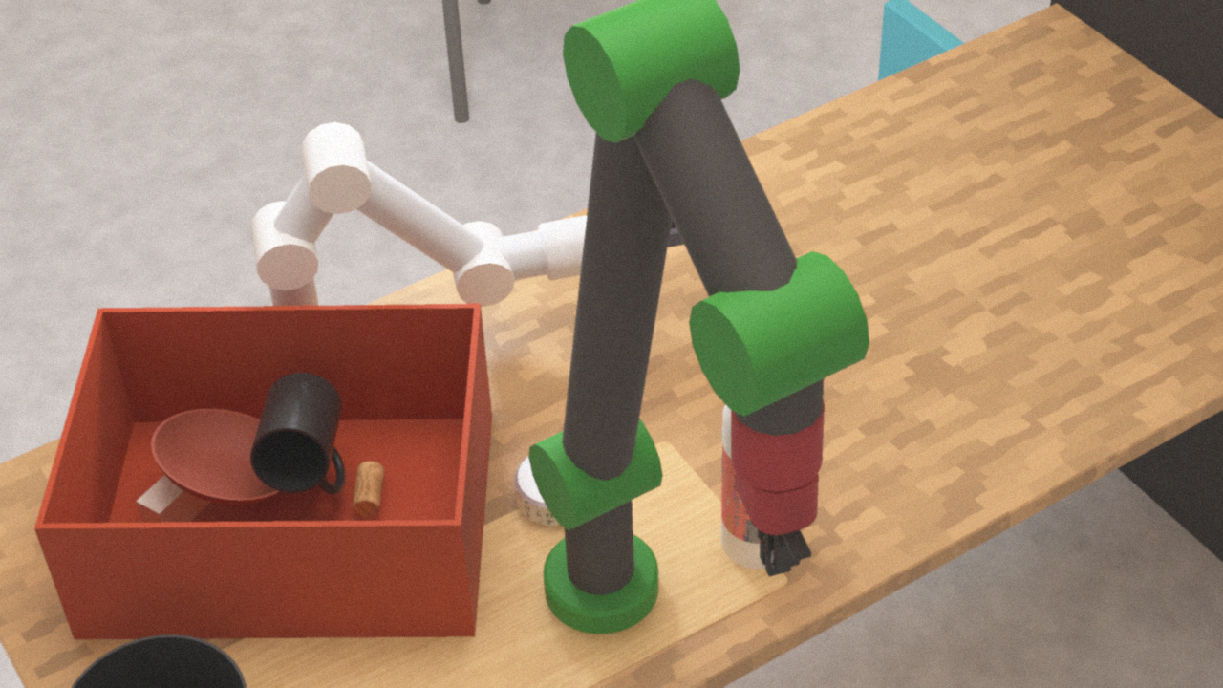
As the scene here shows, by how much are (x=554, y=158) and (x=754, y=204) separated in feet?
7.313

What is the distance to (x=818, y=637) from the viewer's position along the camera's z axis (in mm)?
2820

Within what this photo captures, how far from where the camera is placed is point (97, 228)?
137.78 inches

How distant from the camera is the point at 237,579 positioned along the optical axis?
1.911 m

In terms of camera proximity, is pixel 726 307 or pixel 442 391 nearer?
pixel 726 307

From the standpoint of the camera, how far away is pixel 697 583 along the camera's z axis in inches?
79.11

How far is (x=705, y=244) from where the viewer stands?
139.5 cm

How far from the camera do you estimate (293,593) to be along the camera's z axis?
6.318 feet

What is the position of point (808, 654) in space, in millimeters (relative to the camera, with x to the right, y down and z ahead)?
(277, 436, 2800)

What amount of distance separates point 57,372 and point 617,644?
1596 mm

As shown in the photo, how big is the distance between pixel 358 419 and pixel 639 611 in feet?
1.368

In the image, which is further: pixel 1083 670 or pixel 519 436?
pixel 1083 670

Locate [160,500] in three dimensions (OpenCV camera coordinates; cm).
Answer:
(-46.3, 16.0, 204.4)

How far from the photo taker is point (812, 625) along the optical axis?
197.6 centimetres

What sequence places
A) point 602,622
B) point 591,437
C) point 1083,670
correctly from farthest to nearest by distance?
point 1083,670 > point 602,622 > point 591,437

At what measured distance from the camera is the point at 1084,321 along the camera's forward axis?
7.429 feet

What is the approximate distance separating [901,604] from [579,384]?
126.1 cm

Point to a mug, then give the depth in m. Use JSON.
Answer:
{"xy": [293, 450], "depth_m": 2.075}
